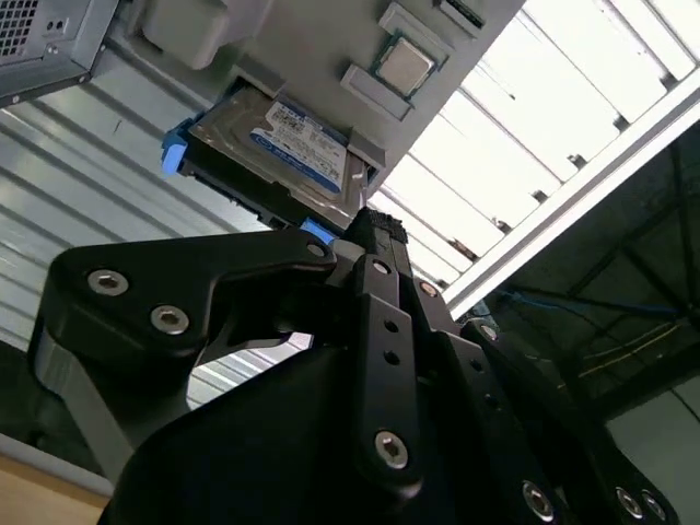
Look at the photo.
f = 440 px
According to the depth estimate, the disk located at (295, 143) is 0.264 metres from the camera.
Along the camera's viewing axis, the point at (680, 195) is 1.193 metres out.
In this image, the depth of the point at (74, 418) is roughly 0.073 metres.
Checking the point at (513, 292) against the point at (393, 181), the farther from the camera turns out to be the point at (513, 292).
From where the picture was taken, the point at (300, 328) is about 0.110 metres away.
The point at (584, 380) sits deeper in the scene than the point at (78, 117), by 1.208 metres.
